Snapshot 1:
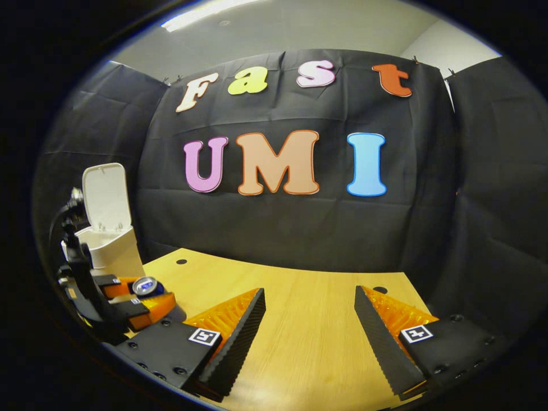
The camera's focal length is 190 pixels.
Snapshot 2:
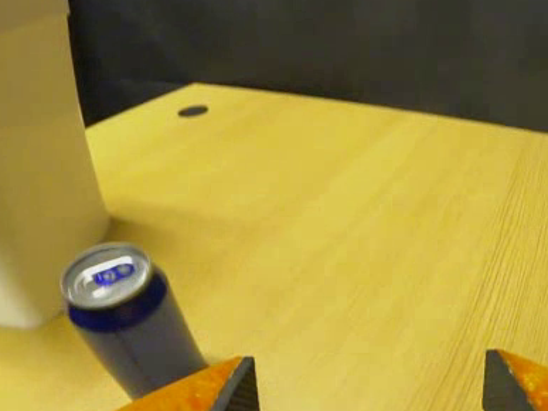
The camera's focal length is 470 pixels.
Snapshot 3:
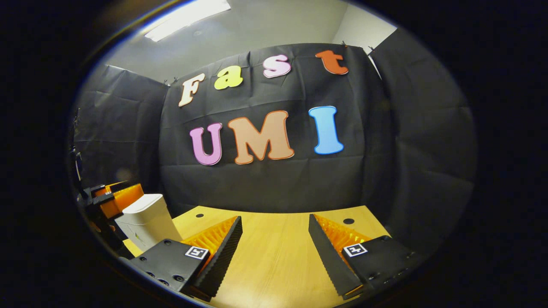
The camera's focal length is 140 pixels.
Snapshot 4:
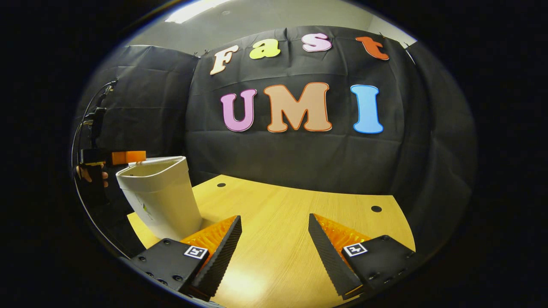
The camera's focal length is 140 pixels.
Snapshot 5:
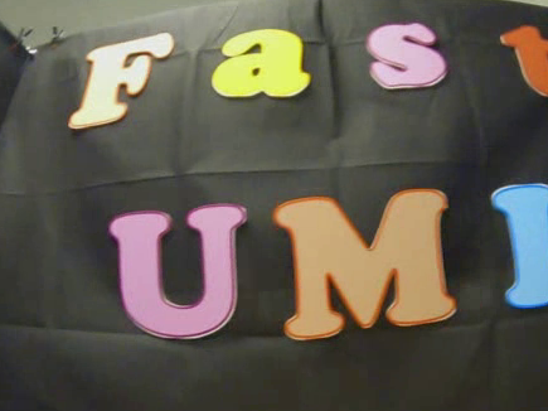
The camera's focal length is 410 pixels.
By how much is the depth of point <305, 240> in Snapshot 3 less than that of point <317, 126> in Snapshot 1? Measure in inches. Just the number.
10.1
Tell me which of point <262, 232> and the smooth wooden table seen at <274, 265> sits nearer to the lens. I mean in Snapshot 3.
smooth wooden table seen at <274, 265>
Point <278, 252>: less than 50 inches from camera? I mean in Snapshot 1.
yes
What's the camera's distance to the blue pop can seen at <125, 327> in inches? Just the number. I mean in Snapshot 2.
7.8
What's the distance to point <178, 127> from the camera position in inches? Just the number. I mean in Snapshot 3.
39.7
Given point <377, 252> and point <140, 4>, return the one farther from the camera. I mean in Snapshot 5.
point <140, 4>
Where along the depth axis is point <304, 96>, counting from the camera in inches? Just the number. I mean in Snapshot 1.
29.9
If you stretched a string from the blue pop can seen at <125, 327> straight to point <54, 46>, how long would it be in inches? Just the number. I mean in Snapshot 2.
10.6
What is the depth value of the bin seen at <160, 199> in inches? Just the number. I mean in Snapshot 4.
9.9
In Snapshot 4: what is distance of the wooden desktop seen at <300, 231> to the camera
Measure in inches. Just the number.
16.1
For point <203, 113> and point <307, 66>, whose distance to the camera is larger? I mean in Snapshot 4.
point <203, 113>
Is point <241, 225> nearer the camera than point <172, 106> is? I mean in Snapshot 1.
yes
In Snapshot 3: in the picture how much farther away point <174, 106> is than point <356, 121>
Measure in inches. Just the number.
16.2
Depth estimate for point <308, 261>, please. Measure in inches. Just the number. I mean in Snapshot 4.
10.9
